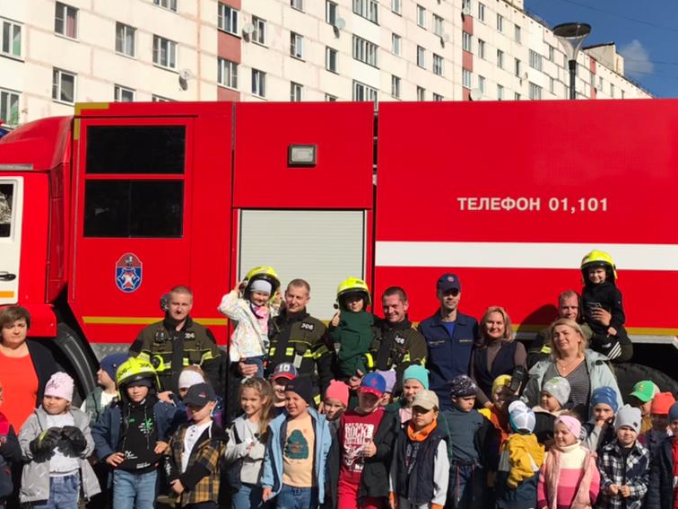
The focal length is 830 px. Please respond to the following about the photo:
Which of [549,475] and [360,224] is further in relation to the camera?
[360,224]

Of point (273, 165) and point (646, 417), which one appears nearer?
point (646, 417)

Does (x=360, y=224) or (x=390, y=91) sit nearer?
(x=360, y=224)

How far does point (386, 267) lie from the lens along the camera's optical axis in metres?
7.51

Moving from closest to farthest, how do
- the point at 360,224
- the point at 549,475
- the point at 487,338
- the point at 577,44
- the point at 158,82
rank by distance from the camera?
the point at 549,475, the point at 487,338, the point at 360,224, the point at 577,44, the point at 158,82

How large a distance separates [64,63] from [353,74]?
1632 cm

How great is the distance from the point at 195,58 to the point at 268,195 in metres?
28.7

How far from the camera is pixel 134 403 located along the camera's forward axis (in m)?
5.74

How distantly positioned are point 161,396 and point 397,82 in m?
41.8

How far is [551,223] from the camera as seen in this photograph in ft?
23.7

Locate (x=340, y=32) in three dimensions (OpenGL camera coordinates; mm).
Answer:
(117, 11083, -42081)

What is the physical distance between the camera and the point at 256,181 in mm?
7871

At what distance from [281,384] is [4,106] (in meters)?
25.8

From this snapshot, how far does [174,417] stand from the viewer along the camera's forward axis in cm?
582

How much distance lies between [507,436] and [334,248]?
2.68 metres

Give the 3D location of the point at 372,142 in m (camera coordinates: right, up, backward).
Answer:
(0.31, 1.03, -7.65)

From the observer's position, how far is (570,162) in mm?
7227

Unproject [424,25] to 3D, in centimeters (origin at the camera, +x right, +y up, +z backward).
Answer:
(497, 1317, -4797)

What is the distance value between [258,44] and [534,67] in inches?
1089

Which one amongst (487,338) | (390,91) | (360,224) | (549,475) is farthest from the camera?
(390,91)

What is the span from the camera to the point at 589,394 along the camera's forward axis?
578 centimetres

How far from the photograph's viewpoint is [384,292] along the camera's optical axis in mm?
6850

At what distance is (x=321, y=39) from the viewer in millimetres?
41088
